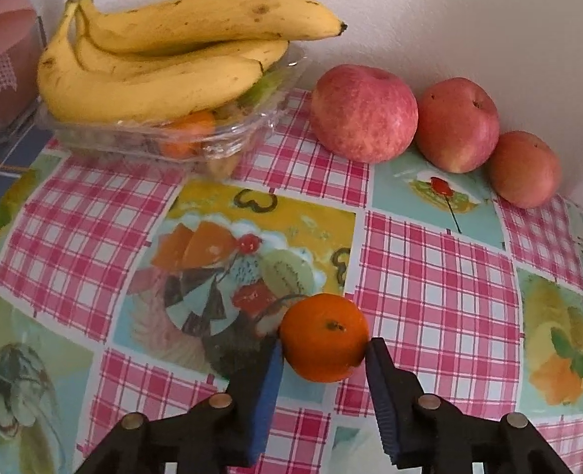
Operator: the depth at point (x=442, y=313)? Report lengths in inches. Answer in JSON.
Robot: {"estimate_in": 6.0}
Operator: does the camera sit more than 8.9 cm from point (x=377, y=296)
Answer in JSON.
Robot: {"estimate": true}
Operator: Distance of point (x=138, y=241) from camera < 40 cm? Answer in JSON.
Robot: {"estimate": true}
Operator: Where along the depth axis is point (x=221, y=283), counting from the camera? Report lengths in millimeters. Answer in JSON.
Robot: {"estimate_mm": 150}
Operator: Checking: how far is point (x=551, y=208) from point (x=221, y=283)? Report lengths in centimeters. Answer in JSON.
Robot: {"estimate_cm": 32.0}
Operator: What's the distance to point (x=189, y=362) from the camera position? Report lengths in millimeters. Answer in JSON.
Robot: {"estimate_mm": 129}
